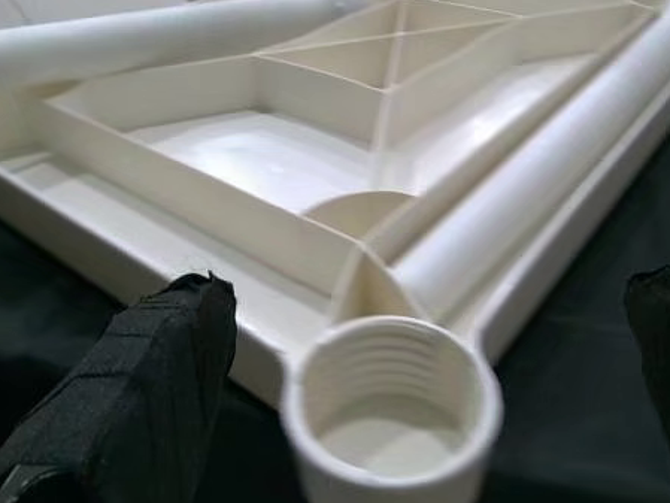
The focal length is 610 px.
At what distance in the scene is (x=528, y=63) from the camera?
425 mm

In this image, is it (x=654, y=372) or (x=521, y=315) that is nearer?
(x=654, y=372)

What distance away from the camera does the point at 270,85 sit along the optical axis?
0.389 metres

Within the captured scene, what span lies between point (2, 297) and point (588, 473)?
0.232 meters

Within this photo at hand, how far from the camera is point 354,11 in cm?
44.8

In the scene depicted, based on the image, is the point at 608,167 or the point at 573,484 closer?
the point at 573,484

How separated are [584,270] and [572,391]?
2.62 inches

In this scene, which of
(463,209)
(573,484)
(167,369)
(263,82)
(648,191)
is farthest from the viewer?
(263,82)

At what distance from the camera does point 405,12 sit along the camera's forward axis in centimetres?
47.3

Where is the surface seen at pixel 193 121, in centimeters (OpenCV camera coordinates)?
(-8.8, -8.1, 38.1)

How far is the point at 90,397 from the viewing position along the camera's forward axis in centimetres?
6.9

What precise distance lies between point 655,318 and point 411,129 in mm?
264

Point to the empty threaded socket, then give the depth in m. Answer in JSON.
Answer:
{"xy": [393, 420], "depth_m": 0.172}

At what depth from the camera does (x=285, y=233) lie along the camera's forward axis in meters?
0.237

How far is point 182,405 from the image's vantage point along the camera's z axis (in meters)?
0.083

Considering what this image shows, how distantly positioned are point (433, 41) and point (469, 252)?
9.50 inches

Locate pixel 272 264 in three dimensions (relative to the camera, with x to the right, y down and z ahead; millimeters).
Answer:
(-25, 5, 247)

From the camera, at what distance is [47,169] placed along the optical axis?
1.064 ft
